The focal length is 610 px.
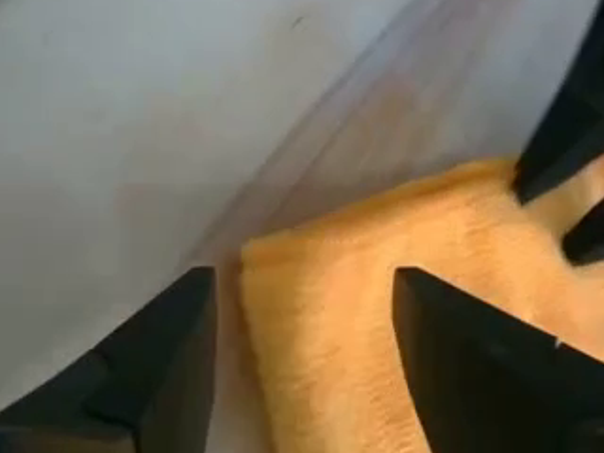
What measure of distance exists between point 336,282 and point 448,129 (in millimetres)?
80

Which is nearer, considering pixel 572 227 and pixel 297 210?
pixel 297 210

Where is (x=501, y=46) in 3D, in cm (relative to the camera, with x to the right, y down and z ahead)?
(7.3, -6.7, 22.8)

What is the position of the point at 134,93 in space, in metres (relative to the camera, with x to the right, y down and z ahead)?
(-0.034, -0.027, 0.124)

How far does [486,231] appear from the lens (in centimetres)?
18.1

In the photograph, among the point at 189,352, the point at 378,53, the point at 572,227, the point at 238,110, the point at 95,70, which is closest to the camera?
the point at 189,352

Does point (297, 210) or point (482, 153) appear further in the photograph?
point (482, 153)

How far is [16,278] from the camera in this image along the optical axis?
101mm

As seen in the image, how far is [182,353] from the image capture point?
0.073m

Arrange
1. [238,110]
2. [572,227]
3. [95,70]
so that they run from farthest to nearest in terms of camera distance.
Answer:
[572,227] → [238,110] → [95,70]

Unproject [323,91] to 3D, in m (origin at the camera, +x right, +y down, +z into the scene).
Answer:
(0.006, -0.035, 0.160)

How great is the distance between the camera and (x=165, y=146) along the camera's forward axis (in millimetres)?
126

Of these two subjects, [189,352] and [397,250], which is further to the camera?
[397,250]

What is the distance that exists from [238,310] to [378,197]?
55 mm

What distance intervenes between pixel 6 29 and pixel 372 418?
107mm

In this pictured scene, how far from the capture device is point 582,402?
0.066 m

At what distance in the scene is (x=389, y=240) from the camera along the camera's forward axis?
15.2 centimetres

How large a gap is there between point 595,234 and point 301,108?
0.112m

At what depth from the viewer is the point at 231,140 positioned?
0.137 meters

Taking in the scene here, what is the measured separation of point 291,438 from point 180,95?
7.4cm

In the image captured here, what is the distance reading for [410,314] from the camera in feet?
0.336

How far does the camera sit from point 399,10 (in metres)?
0.192

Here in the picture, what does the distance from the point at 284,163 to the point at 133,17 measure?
1.85 inches
